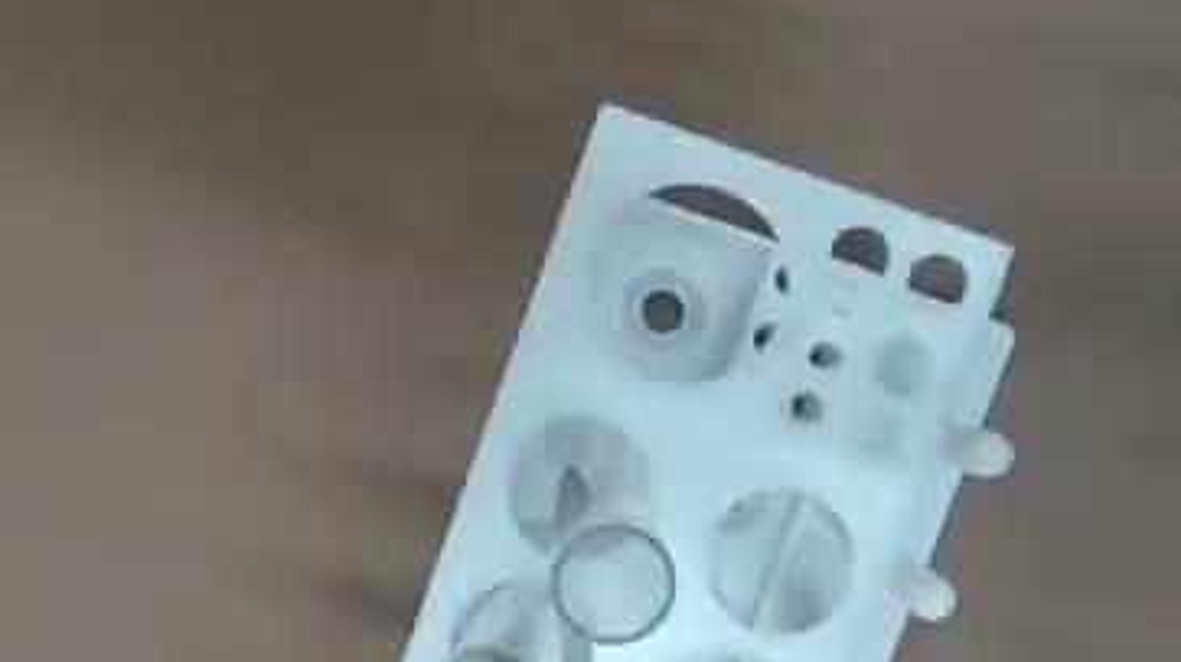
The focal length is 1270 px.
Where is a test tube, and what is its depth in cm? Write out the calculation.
Position in the image: (611, 578)
Edge pixels: (552, 585), (673, 585)
Size in the image = 673 − 552 = 121 px
True size ≈ 1.7 cm
Distance from the camera = focal length × true size / size in the image = 1270 × 1.7 / 121 = 17.8 cm
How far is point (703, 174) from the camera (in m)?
0.18
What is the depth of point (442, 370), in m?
0.30
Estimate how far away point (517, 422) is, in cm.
18.4
